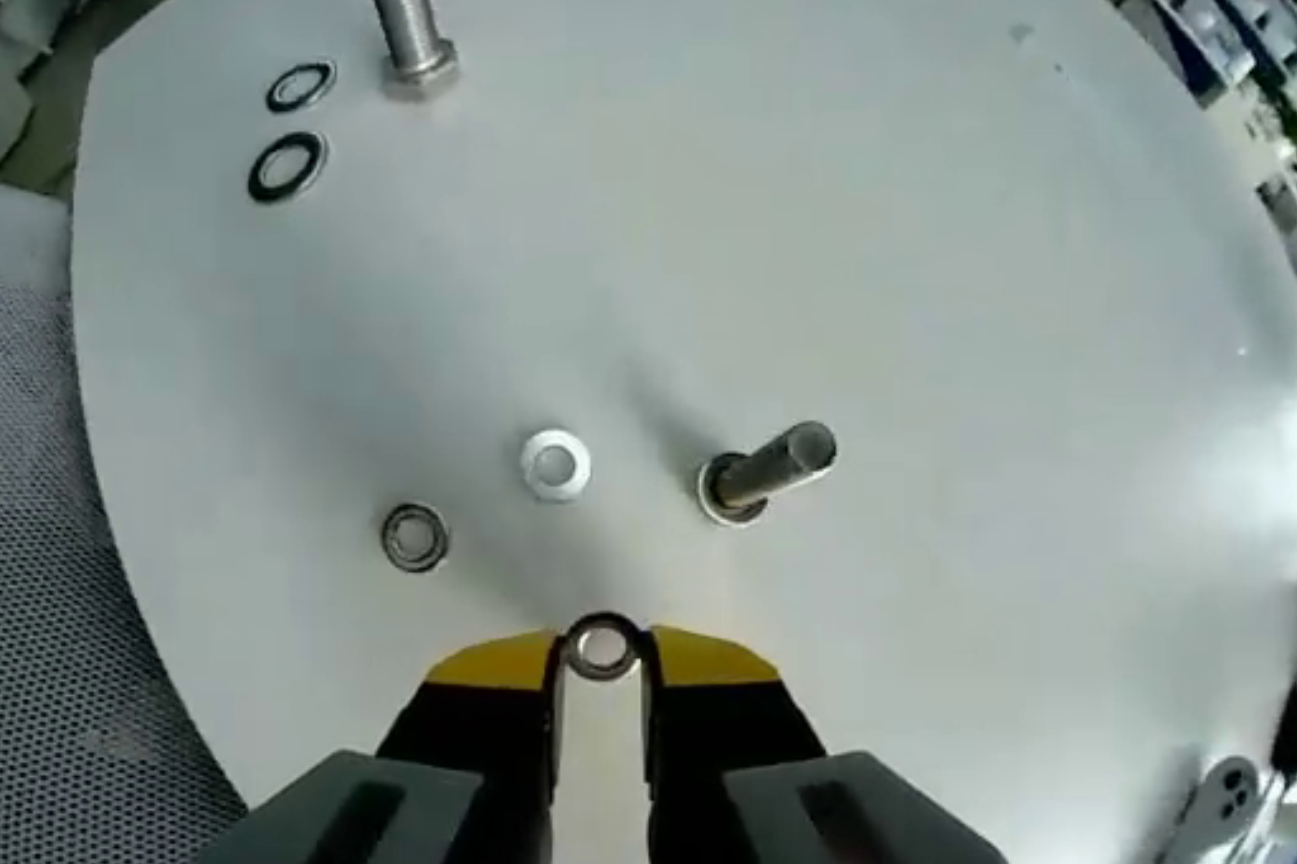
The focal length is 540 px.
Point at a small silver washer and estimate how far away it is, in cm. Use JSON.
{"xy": [553, 459], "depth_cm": 14.0}
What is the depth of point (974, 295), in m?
0.155
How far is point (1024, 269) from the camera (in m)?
0.159
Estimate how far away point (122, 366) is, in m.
0.152
